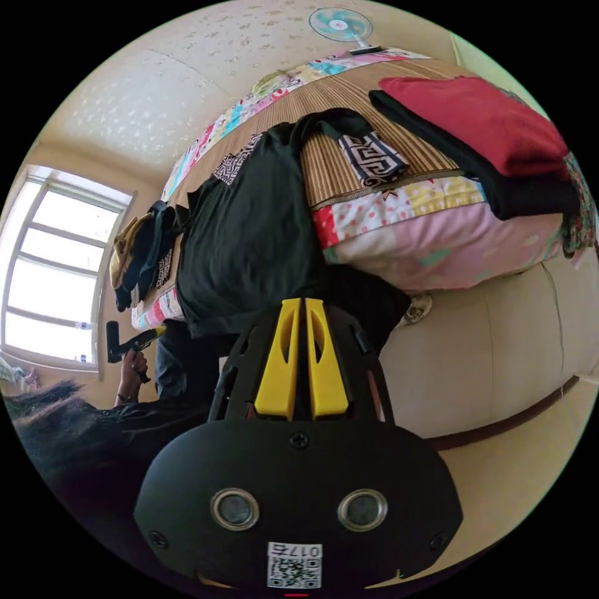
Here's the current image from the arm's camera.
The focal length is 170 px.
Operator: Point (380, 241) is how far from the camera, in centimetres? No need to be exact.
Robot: 22 cm.
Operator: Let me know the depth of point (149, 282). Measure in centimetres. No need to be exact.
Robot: 68 cm.
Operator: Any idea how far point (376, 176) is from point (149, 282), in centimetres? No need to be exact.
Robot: 99 cm.
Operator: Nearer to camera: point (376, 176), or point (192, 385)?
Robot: Point (376, 176).
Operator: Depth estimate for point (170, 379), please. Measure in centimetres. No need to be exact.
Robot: 46 cm.
